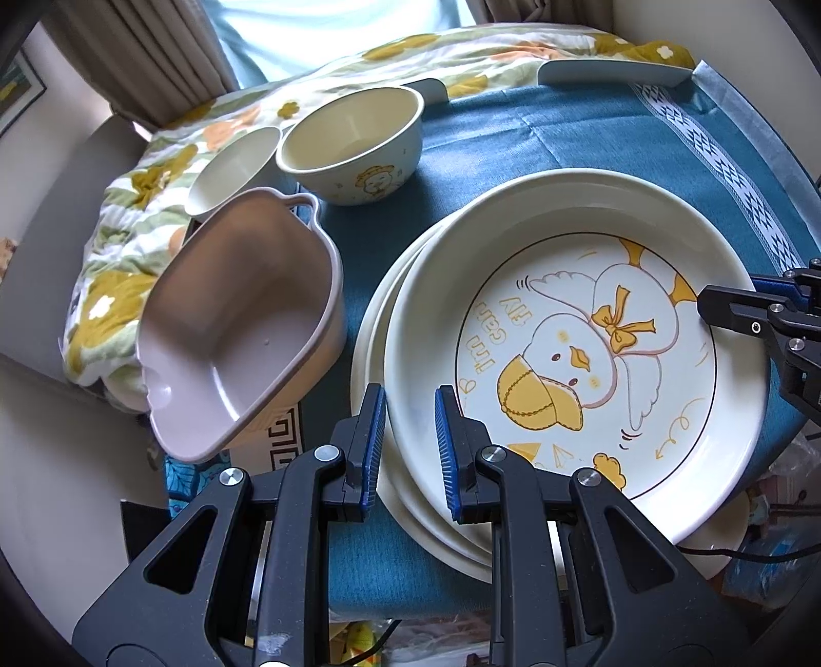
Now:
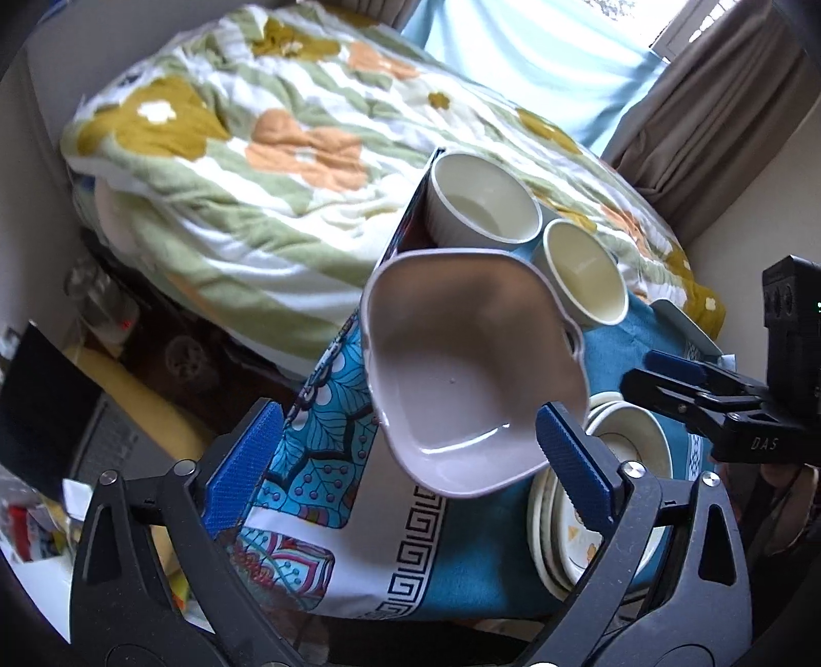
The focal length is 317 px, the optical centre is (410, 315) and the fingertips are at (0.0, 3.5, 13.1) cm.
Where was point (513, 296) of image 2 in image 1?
[265, 226]
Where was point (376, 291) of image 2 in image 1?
[154, 328]
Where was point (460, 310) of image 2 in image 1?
[252, 274]
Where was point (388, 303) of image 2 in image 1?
[181, 325]
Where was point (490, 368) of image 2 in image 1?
[298, 302]
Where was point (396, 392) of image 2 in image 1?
[220, 391]
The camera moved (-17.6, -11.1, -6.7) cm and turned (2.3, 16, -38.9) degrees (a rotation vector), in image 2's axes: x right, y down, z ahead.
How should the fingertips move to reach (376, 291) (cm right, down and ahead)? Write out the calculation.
Same point in image 1: (154, 328)
Lens distortion: too large to triangulate
Depth ~ 18.9 cm
Right of the camera = (x - centre x) * depth / focal length = (376 - 410) * 18.9 / 317 = -2.0 cm
Down from the camera = (y - centre y) * depth / focal length = (291 - 315) * 18.9 / 317 = -1.4 cm
Offset = (right, down, depth) - fingertips = (-2.0, -1.4, 18.9) - (0.0, 3.5, 13.1) = (-2.0, -4.9, 5.8) cm
Would the fingertips close on that exact spot? no
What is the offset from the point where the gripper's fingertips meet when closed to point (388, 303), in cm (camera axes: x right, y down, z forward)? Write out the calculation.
Same point in image 1: (181, 325)
Lens distortion: too large to triangulate
Depth ~ 21.3 cm
Right of the camera = (x - centre x) * depth / focal length = (388 - 410) * 21.3 / 317 = -1.5 cm
Down from the camera = (y - centre y) * depth / focal length = (303 - 315) * 21.3 / 317 = -0.8 cm
Offset = (right, down, depth) - fingertips = (-1.5, -0.8, 21.3) - (0.0, 3.5, 13.1) = (-1.5, -4.3, 8.2) cm
Would the fingertips close on that exact spot? no
